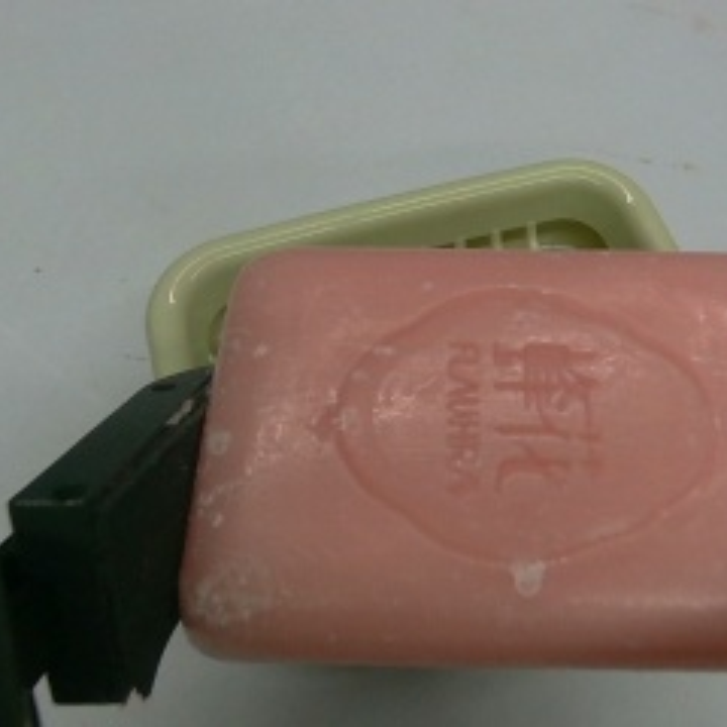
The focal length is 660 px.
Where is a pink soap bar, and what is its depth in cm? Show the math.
Position in the image: (519, 474)
Endpoints: (523, 663), (527, 254)
Span in the image = sqrt((527 - 523)**2 + (663 - 254)**2) = 409 px
Actual span ~ 4.7 cm
Depth = focal length * actual span / span in the image = 660 * 4.7 / 409 = 7.6 cm
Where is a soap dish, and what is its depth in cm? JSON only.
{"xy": [555, 204], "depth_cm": 16.7}
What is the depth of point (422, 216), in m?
0.16
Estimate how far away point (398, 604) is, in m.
0.07
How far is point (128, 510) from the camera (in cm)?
6.6
